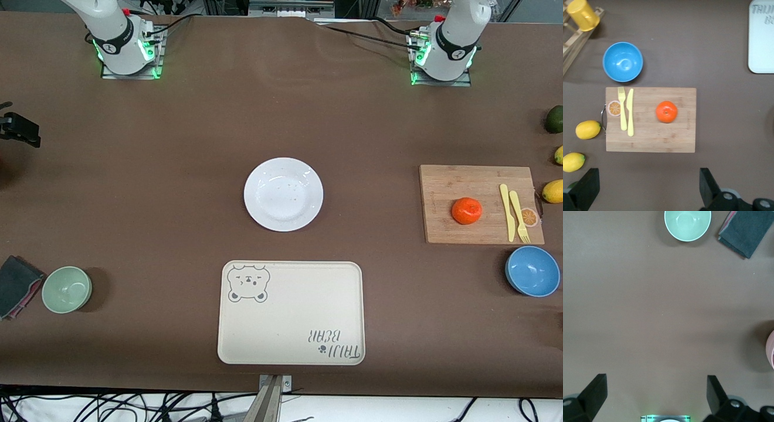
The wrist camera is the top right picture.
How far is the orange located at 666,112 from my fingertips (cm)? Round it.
41 cm in a straight line.

